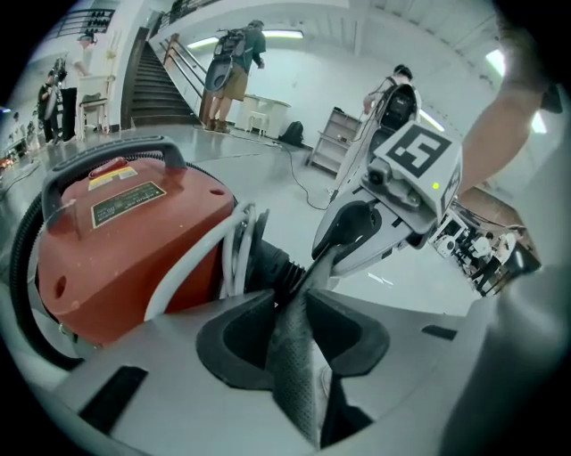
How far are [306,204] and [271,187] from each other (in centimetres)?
36.8

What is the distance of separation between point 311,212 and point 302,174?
1143 mm

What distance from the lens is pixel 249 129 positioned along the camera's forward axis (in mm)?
2480

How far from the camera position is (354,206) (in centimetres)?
15.5

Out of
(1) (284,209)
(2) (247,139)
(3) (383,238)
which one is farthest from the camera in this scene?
(2) (247,139)

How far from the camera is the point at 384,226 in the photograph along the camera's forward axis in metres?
0.12

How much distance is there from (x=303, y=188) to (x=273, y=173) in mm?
403

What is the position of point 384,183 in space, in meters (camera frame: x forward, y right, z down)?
(0.125, 0.106, -0.047)

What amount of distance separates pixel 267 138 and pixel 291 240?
90.41 inches

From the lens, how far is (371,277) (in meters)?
0.76

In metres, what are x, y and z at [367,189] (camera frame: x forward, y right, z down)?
(0.147, 0.096, -0.045)

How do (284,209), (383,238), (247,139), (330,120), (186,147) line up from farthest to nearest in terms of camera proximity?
(330,120), (247,139), (284,209), (186,147), (383,238)

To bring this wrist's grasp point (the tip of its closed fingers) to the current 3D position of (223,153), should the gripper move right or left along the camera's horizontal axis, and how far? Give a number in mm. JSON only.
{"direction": "left", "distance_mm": 383}

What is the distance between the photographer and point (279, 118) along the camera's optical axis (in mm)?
2283

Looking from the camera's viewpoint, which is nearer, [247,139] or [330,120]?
[247,139]

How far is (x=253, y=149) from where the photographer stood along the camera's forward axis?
39.95 inches

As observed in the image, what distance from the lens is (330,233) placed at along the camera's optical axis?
158 millimetres

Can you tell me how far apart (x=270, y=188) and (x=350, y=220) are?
113.6 centimetres

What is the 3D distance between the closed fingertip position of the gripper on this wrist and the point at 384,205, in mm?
126

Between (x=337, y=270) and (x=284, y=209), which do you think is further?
(x=284, y=209)

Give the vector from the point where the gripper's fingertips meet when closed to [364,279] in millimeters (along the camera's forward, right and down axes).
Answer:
(618, 458, 273)

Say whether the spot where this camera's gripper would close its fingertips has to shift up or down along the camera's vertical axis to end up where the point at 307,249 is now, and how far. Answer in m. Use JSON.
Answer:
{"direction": "down", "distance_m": 0.082}

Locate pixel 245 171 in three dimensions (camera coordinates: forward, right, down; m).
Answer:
(0.855, -0.288, -0.373)

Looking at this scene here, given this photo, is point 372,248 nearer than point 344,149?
Yes

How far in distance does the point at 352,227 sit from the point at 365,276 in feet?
2.51

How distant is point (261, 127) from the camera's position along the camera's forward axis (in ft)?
7.92

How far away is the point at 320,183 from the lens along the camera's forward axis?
1944 mm
